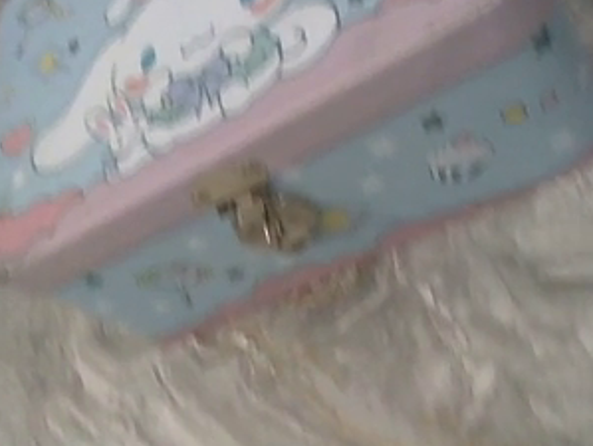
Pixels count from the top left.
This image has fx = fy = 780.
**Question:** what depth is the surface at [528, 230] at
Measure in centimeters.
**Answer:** 21.6 cm

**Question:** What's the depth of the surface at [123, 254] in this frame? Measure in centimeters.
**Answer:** 21.7 cm

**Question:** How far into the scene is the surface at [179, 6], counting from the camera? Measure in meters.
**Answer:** 0.220 m

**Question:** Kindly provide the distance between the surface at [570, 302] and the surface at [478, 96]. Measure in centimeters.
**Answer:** 6.0 cm

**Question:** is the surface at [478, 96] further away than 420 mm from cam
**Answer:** no

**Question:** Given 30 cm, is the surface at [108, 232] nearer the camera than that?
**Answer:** yes

